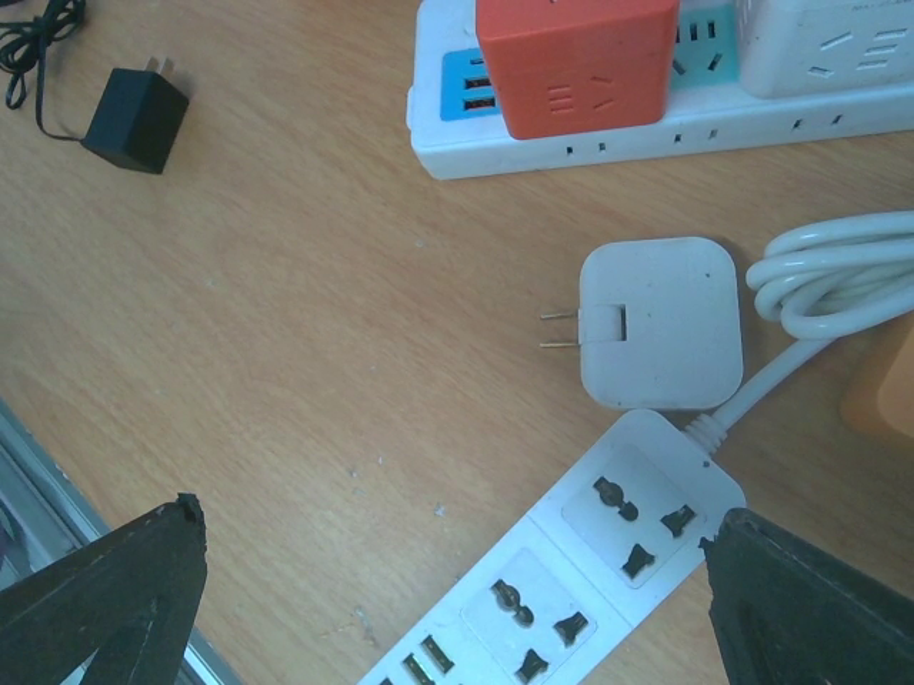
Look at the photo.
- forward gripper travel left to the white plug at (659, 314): 12.0 centimeters.
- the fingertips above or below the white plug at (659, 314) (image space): Below.
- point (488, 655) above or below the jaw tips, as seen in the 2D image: Below.
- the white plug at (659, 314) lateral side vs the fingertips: Right.
